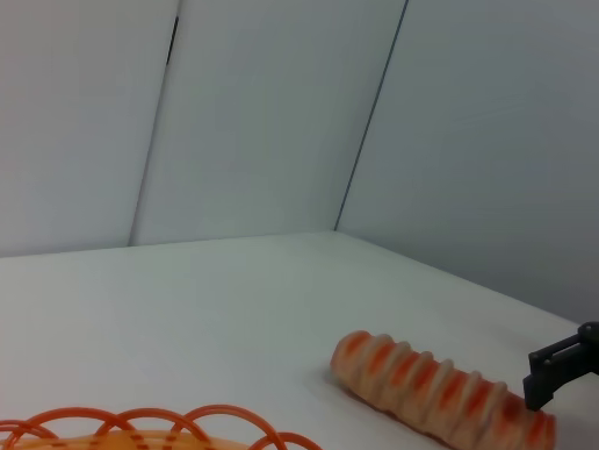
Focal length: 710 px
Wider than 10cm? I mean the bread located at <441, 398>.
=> Nope
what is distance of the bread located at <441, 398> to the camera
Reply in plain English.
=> In this image, the depth of the bread located at <441, 398> is roughly 43.0cm.
